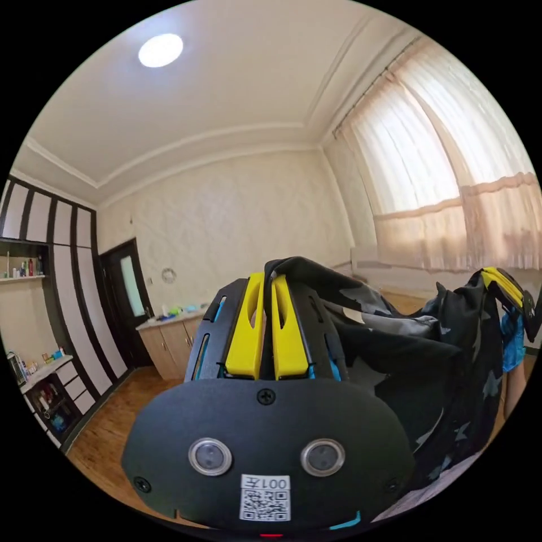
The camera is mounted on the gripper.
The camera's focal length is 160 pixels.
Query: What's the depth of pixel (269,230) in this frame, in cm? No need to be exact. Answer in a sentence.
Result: The camera is separated from pixel (269,230) by 228 cm.
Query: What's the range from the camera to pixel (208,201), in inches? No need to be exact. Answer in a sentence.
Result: From the lens, pixel (208,201) is about 84 in away.
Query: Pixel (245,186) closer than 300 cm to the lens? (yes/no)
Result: Yes.
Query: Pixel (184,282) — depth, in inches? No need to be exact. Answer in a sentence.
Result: The range from the camera to pixel (184,282) is 85 in.
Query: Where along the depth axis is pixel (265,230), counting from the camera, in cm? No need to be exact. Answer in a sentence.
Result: The z-distance from the camera to pixel (265,230) is 227 cm.
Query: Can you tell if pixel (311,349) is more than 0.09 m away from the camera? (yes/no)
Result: No.
